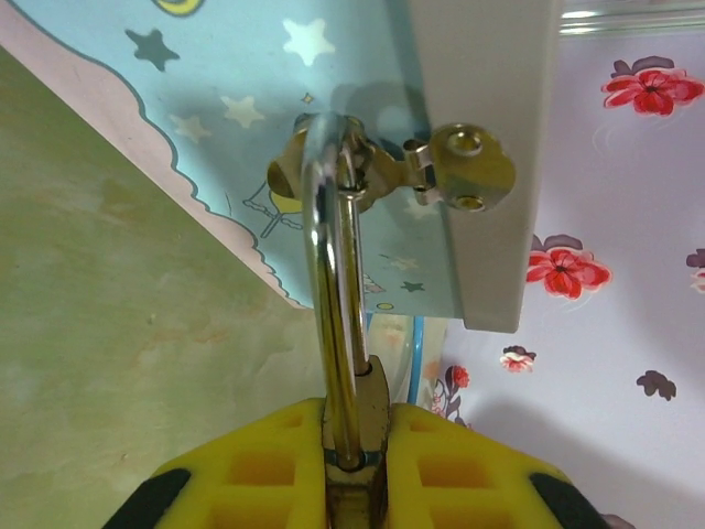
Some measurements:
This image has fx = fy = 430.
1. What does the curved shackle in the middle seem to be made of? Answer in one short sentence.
It seems to be made of shiny metal.
2. Can you tell if the spot at [594, 442] is closer to the camera than the spot at [220, 99]? (Y/N)
N
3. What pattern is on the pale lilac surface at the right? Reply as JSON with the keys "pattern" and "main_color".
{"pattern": "flowers", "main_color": "red"}
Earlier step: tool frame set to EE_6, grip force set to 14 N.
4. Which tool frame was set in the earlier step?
Tool frame EE_6
5. What's the range from the camera to the padlock at [342, 331]?
6.1cm
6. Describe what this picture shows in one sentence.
A yellow gripper holds a padlock whose shackle is at a brass-coloured latch on a light blue panel with stars, with a flowered surface to the right and a green surface to the left.
7. I'd like the distance from the camera to the brass hasp at [457, 165].
6.4cm
